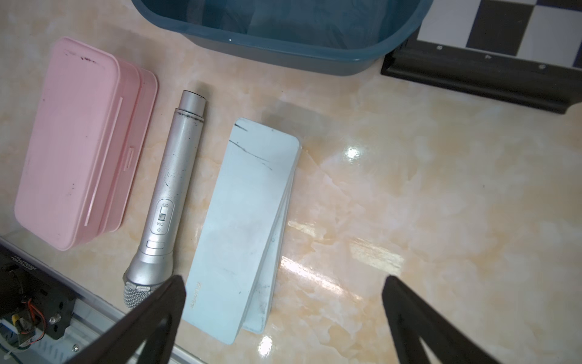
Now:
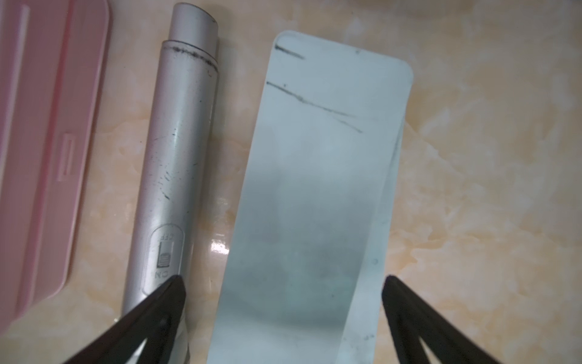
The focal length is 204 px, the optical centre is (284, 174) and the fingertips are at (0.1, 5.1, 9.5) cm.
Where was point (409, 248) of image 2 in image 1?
[310, 241]
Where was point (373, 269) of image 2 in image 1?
[271, 244]
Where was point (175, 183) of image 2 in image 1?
[172, 178]
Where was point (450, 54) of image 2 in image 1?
[342, 118]
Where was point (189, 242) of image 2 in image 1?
[177, 211]
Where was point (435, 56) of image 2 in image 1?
[333, 119]
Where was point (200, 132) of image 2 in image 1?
[188, 154]
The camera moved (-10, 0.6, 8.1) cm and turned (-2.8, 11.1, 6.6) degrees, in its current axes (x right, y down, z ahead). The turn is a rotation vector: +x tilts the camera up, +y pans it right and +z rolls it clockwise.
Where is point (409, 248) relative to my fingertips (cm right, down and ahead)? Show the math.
Same point in image 1: (310, 241)
Lens distortion: small
Corrected for the turn = (310, 241) rotated by (2.8, -11.1, -6.6) degrees = (277, 228)
Shift in x = 277 - 409 = -132 px
Pixels from centre = 277 - 284 = -7 px
Depth = (focal length * move right - pixels from centre * move ahead) / shift = (204 * (-10) - (-7) * 8.1) / (-132) = (-2040 - (-56.7)) / (-132) = -1983.3 / (-132) = 15.0 cm
Right of the camera ≈ 9.2 cm
Down from the camera ≈ 5.1 cm
From the fingertips = (right, down, depth) - fingertips = (9.2, 5.1, 15.0) - (0.1, 5.1, 9.5) = (9.1, 0.0, 5.5) cm
Between the fingers? no
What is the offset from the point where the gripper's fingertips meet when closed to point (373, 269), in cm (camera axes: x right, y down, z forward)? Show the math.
Same point in image 1: (271, 244)
Lens distortion: small
Corrected for the turn = (271, 244) rotated by (2.8, -11.1, -6.6) degrees = (239, 238)
Shift in x = 239 - 373 = -134 px
Pixels from centre = 239 - 284 = -45 px
Depth = (focal length * move right - pixels from centre * move ahead) / shift = (204 * (-10) - (-45) * 8.1) / (-134) = (-2040 - (-364.5)) / (-134) = -1675.5 / (-134) = 12.5 cm
Right of the camera ≈ 5.5 cm
Down from the camera ≈ 5.4 cm
From the fingertips = (right, down, depth) - fingertips = (5.5, 5.4, 12.5) - (0.1, 5.1, 9.5) = (5.4, 0.3, 3.0) cm
Between the fingers? no
